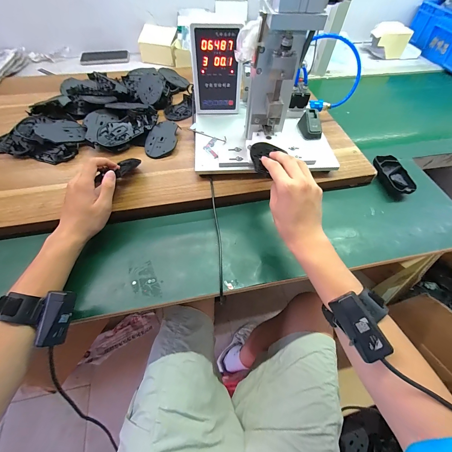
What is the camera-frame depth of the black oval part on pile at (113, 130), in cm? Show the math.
Edges: (83, 119), (132, 139)
Actual span parallel to the image plane ≈ 12.1 cm
Apparent span = √((132 - 83)² + (139 - 119)²) = 53 px
Focal length ≈ 230 px
Depth = focal length × actual span / apparent span = 230 × 12.1 / 53 = 52.5 cm
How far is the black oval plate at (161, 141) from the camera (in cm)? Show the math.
Edges: (161, 121), (161, 158)
Actual span parallel to the image plane ≈ 8.5 cm
Apparent span = 158 - 121 = 37 px
Depth = focal length × actual span / apparent span = 230 × 8.5 / 37 = 52.8 cm
